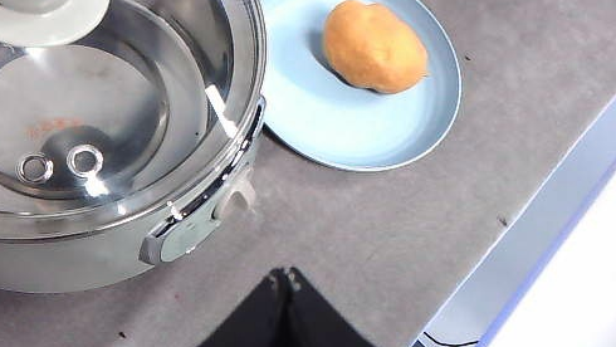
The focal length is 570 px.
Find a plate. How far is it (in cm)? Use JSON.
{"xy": [313, 115], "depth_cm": 48.2}
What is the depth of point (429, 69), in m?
0.521
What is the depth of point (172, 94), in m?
0.411
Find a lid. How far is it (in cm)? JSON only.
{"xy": [164, 9], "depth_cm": 40.9}
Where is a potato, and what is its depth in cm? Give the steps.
Position in the image: (375, 45)
Edges: (330, 11), (413, 86)
Apparent size = √((413 − 330)² + (86 − 11)²) = 112 px
Physical size ≈ 9.4 cm
Depth = focal length × physical size ÷ apparent size = 570 × 9.4 ÷ 112 = 47.8 cm
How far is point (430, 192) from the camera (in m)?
0.484
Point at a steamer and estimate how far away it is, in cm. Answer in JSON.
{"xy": [63, 260], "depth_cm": 29.9}
